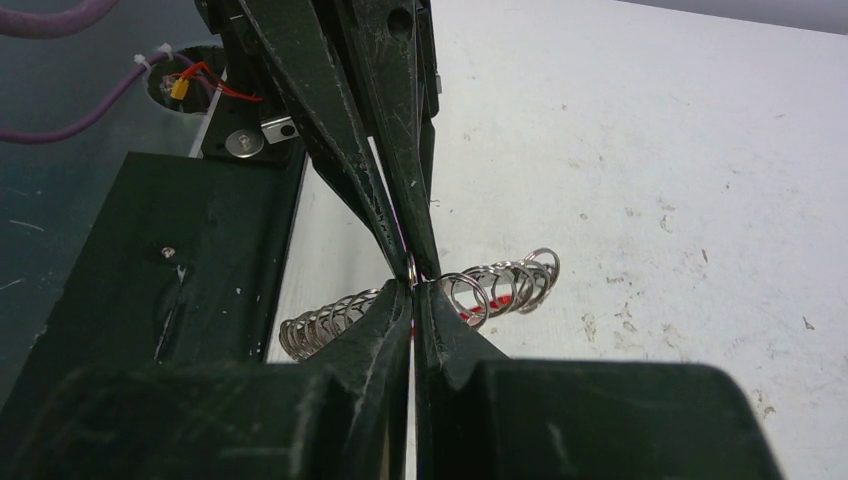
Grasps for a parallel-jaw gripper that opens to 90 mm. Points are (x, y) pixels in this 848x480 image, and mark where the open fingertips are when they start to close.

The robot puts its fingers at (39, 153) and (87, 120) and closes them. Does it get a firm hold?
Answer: No

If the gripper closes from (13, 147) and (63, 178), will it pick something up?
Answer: No

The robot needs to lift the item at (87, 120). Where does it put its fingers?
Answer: [[53, 122], [96, 153]]

